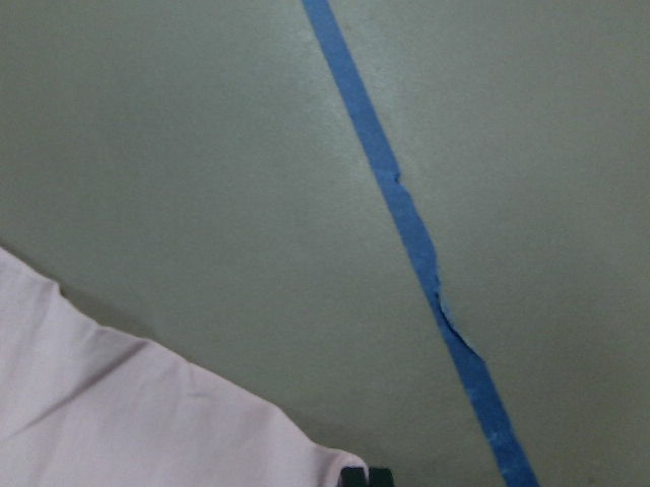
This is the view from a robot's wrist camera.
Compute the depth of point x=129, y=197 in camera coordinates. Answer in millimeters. 194
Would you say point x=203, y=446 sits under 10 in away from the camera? yes
